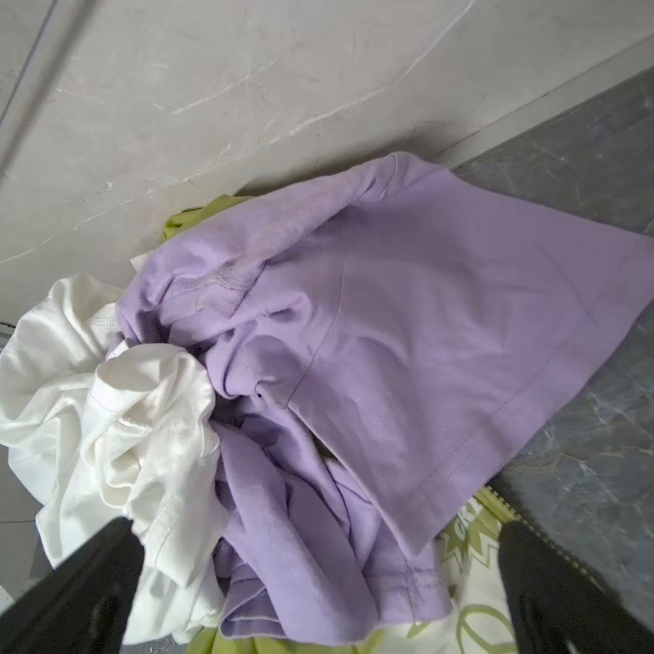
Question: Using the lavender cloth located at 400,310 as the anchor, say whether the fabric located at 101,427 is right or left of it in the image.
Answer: left

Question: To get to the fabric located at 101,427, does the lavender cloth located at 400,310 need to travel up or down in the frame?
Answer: down

